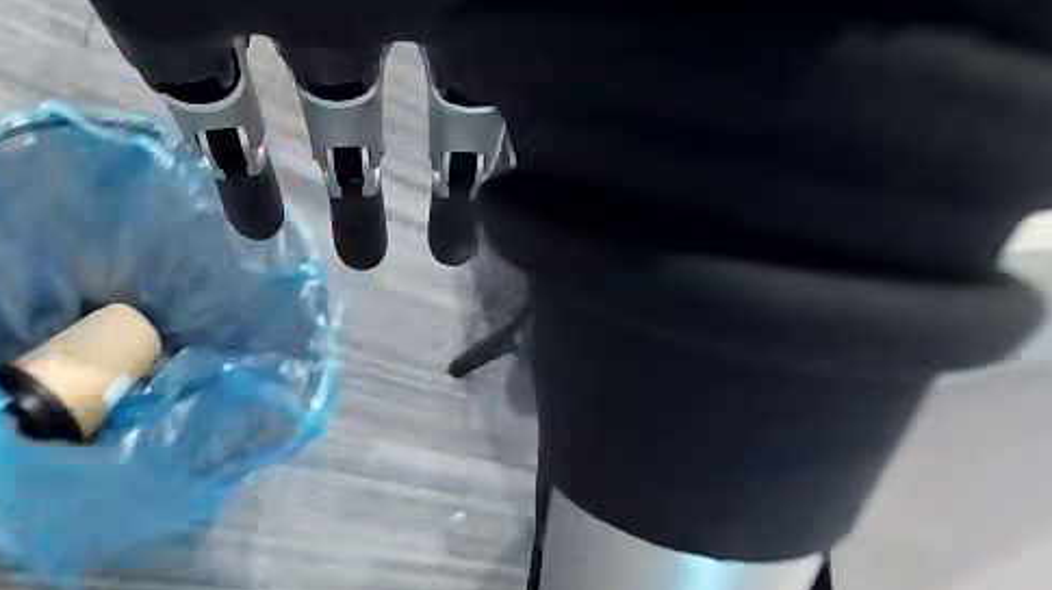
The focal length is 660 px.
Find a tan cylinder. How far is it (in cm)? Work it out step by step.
Position in the image: (87, 367)
Edges: (54, 396), (137, 313)
Span in the image = sqrt((137 - 54)**2 + (396 - 313)**2) = 117 px
Real span ~ 10.0 cm
Distance from the camera = focal length * real span / span in the image = 660 * 10.0 / 117 = 56.4 cm
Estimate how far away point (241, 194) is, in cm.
15.9
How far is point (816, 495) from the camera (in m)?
0.063
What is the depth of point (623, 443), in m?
0.065
